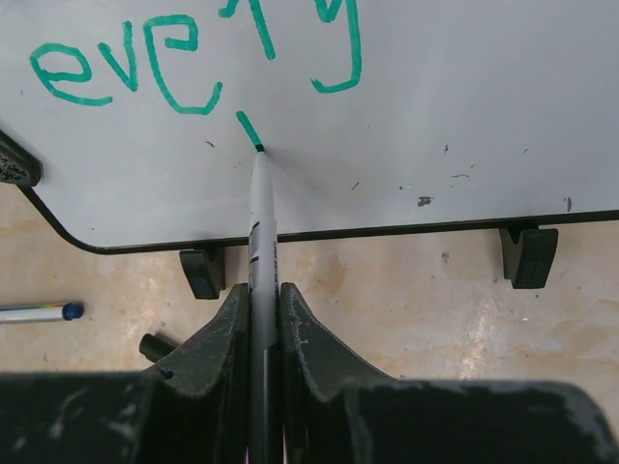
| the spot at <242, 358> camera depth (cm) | 8 |
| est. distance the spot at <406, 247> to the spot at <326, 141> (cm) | 8 |
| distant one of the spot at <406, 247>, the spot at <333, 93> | spot at <406, 247> |
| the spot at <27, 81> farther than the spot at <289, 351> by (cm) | 6 |
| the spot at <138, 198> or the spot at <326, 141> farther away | spot at <138, 198> |
